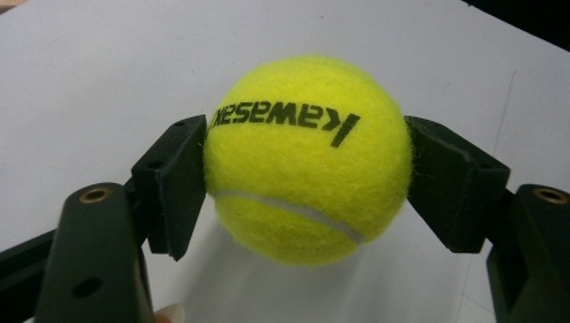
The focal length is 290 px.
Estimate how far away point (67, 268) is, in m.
0.052
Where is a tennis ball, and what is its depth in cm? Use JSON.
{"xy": [307, 150], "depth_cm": 7.7}
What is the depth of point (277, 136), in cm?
7.9
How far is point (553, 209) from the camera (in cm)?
6.5
